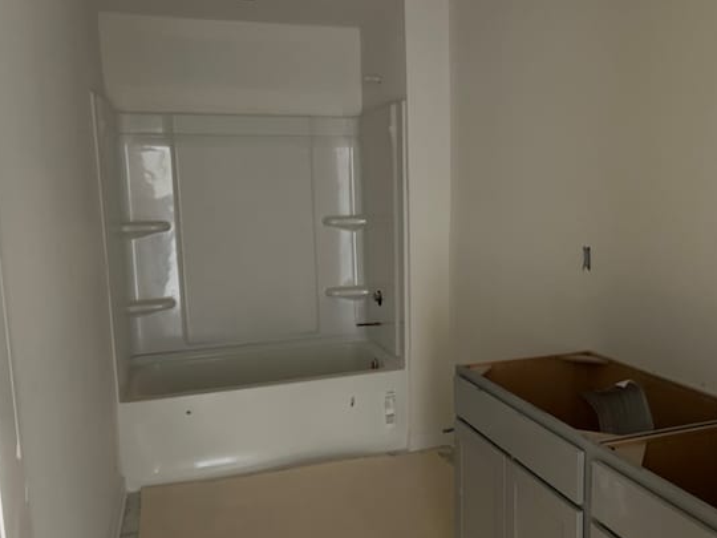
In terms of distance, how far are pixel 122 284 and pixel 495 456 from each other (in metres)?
2.52

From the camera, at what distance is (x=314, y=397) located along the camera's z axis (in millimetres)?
3333

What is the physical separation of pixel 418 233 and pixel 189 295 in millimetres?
1548

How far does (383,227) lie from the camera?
3.70 meters

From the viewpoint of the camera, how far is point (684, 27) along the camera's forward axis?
5.98 ft

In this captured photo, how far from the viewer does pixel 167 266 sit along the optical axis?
3885 millimetres

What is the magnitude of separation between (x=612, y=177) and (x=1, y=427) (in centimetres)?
196

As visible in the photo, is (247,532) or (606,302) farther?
(247,532)

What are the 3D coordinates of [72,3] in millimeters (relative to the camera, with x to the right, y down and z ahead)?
(-1152, -1071, 2570)

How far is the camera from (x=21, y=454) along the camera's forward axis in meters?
1.22

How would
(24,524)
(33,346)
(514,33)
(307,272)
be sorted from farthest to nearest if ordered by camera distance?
(307,272) → (514,33) → (33,346) → (24,524)

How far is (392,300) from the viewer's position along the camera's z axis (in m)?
3.59

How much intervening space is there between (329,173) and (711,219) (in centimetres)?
268

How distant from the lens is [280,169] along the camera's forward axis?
13.3ft

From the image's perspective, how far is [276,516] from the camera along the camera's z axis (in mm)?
2807

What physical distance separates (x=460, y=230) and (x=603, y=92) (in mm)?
1207

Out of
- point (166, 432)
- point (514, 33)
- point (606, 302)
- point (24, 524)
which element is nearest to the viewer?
point (24, 524)

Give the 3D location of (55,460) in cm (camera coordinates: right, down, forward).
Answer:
(-77, 49, 162)

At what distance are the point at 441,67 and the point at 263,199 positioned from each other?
144cm

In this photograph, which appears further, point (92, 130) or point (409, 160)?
point (409, 160)

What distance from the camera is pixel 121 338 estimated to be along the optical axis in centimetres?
334

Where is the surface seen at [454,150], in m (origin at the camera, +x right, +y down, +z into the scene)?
(0.51, -0.62, 3.26)

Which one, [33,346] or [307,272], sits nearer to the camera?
[33,346]
